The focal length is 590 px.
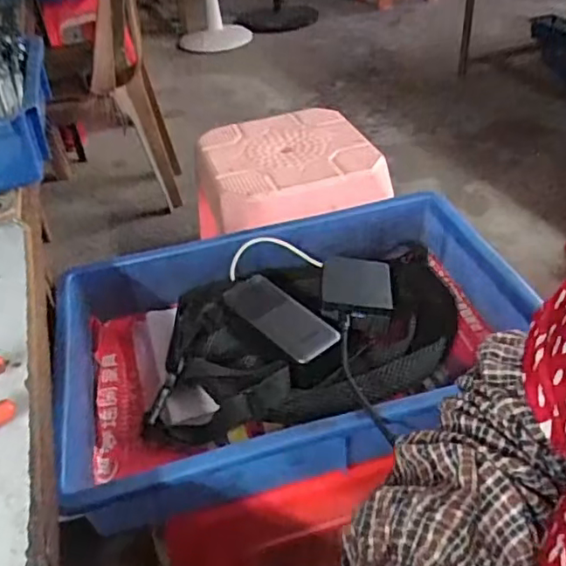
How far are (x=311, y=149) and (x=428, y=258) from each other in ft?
1.25

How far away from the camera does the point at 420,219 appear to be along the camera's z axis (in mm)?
689

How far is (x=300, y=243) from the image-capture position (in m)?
0.68

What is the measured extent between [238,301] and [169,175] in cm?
133.7

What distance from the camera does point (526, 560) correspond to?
0.28 metres

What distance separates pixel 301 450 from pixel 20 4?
1.24 m

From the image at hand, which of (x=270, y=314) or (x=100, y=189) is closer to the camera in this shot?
(x=270, y=314)

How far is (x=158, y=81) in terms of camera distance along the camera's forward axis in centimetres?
271.4

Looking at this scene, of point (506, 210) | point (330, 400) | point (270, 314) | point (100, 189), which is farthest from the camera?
point (100, 189)

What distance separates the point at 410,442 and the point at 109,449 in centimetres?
30.4

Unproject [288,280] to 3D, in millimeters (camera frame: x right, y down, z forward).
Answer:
(6, -2, 667)

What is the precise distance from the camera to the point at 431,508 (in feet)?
0.88

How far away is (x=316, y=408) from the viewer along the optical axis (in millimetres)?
522

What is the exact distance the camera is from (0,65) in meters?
0.58

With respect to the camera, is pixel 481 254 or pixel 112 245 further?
pixel 112 245

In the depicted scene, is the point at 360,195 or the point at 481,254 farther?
the point at 360,195

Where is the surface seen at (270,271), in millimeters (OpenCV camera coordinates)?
(-14, -13, 664)

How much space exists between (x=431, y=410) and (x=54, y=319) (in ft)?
1.17

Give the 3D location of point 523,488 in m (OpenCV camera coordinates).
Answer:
(0.124, 0.106, 0.301)

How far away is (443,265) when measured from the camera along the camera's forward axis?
2.195 ft

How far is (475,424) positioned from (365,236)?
1.258ft

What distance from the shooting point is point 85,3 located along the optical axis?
1.89 metres

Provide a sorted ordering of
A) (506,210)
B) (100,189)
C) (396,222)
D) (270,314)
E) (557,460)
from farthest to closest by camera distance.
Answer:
1. (100,189)
2. (506,210)
3. (396,222)
4. (270,314)
5. (557,460)
